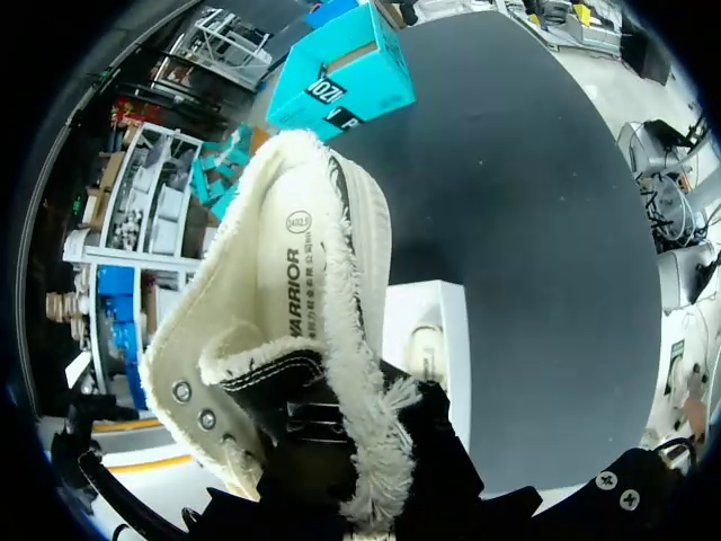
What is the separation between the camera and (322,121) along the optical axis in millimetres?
433

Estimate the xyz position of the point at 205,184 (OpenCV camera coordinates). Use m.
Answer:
(-1.098, -0.634, 1.263)

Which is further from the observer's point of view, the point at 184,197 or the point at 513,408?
the point at 184,197

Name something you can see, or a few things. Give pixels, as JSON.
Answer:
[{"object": "shoe", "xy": [295, 339]}]

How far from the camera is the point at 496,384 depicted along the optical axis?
0.288 metres

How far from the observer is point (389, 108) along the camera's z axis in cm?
40.9

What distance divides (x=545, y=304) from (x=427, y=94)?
0.451m

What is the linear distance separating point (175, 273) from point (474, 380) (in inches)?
81.16

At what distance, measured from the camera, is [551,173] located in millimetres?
258

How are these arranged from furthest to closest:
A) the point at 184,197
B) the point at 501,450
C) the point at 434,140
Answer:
the point at 184,197 → the point at 434,140 → the point at 501,450

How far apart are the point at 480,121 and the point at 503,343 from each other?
1.220ft

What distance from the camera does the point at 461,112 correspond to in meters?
0.339

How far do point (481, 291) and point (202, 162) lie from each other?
1.825 meters

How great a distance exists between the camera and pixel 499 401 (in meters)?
0.281

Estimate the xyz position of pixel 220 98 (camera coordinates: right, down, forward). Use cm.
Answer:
(-202.2, -246.6, 211.1)

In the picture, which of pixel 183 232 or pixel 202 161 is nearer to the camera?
pixel 202 161

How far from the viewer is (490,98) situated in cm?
30.6

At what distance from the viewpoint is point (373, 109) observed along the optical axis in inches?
16.20
